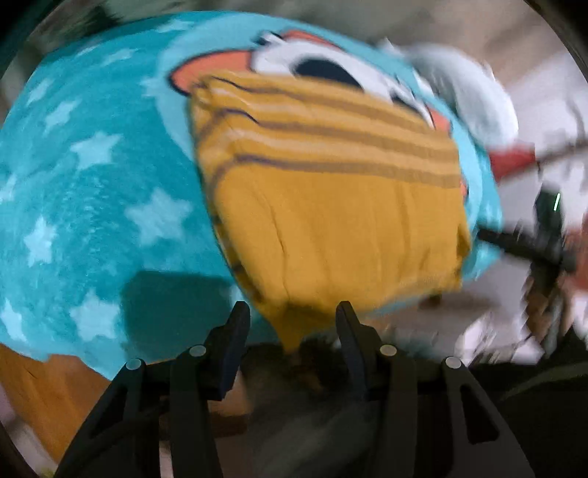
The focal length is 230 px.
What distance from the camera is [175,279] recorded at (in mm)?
177

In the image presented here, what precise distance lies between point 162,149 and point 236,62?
0.162m

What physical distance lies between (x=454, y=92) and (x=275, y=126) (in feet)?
1.740

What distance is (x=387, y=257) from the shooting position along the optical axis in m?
0.246

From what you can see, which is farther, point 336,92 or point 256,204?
point 336,92

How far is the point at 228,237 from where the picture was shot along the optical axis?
0.194 meters

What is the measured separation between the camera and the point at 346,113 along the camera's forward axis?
0.257 m

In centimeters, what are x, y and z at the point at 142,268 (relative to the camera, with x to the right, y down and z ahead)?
(-13.4, 1.9, 16.6)

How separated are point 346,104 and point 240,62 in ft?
0.520

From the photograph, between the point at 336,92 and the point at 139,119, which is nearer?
the point at 139,119

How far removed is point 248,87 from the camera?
20.2 cm

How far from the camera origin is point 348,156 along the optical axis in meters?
0.239

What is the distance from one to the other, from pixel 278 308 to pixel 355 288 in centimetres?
8.4

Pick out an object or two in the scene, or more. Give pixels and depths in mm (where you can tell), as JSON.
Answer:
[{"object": "turquoise star-print blanket", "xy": [92, 202]}, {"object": "small mustard-yellow garment", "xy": [331, 206], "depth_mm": 223}]

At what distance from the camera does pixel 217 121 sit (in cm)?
18.9

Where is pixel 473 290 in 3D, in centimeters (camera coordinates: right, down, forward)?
(110.4, 26.6, 103.4)

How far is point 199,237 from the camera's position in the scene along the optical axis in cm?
18.8

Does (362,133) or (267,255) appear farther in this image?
(362,133)
